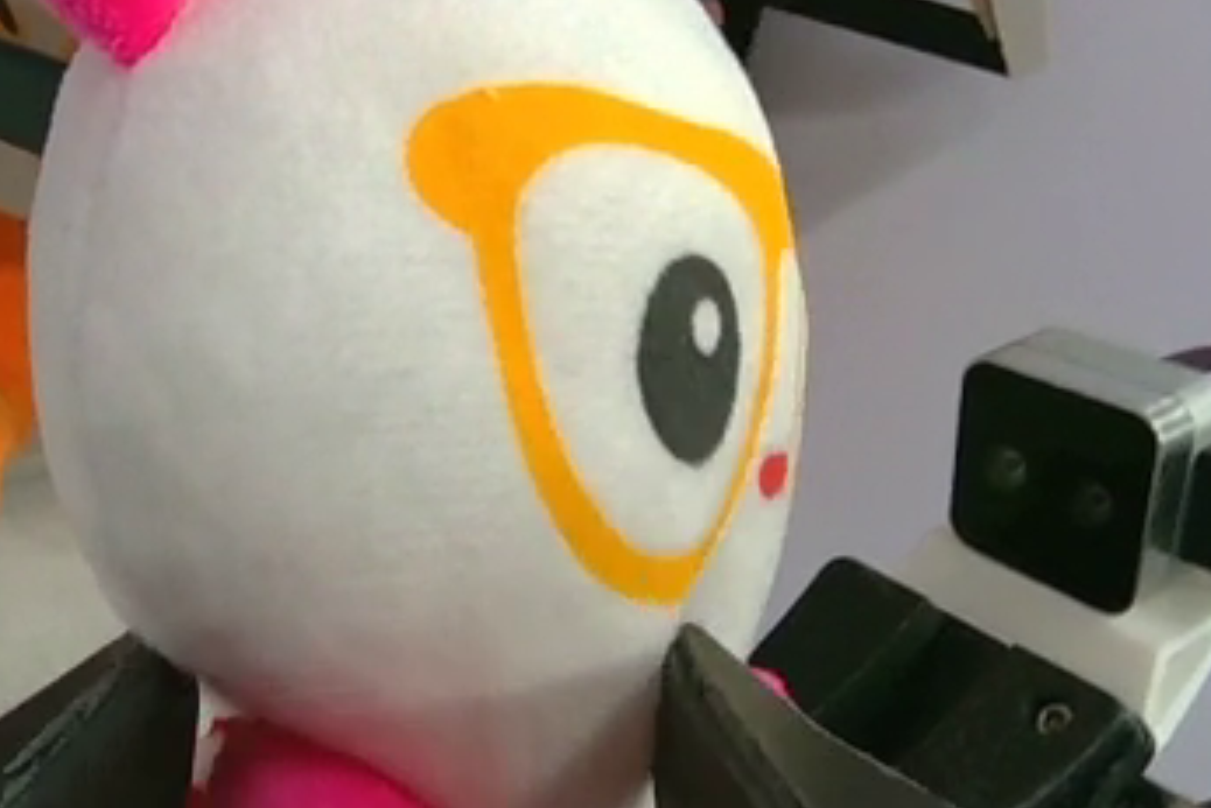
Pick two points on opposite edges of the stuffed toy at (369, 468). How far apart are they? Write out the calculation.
True size ≈ 7.8 cm
Opposite edges: (57, 492), (797, 437)
Size in pixels = √((797 − 57)² + (492 − 437)²) = 742 px
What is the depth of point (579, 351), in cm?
12.6
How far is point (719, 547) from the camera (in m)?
0.14
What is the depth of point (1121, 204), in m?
0.73
